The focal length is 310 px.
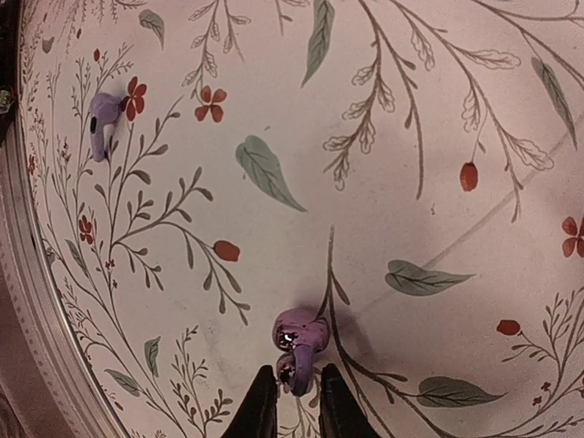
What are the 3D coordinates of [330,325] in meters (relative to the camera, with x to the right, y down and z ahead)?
(0.013, 0.036, 0.099)

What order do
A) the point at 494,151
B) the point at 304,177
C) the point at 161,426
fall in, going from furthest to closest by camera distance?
the point at 161,426 → the point at 304,177 → the point at 494,151

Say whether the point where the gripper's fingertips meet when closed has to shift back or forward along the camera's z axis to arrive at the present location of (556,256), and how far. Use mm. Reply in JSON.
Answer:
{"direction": "back", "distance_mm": 23}

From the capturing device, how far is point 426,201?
8.4 centimetres

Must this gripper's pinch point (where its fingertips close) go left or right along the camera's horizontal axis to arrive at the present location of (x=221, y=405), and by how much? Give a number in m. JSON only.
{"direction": "left", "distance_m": 0.034}

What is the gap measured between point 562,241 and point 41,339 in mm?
343

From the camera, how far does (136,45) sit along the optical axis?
11.9cm

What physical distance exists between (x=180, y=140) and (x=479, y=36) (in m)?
0.112

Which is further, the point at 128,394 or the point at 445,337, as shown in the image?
the point at 128,394

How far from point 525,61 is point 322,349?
113 millimetres

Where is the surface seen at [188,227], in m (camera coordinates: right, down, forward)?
(-0.041, 0.004, 0.116)

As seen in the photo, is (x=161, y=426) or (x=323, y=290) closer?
(x=323, y=290)

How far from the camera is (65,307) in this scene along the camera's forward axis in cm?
16.8

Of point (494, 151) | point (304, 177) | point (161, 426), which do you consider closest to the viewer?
point (494, 151)

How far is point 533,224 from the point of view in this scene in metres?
0.073

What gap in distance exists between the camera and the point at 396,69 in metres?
0.083

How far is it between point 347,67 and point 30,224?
23.9cm

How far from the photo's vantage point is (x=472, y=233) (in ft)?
0.263

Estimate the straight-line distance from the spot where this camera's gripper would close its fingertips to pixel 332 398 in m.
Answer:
0.025

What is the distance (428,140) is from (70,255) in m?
0.194

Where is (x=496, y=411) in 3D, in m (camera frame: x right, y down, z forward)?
(0.073, 0.070, 0.080)

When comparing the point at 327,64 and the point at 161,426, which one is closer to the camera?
the point at 327,64

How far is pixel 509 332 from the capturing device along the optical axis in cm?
7.8

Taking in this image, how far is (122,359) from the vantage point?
147mm

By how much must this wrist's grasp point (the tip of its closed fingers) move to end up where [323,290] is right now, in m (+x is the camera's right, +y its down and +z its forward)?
(0.008, -0.029, 0.006)

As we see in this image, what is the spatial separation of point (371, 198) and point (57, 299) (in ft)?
0.706

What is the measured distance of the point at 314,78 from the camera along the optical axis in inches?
3.63
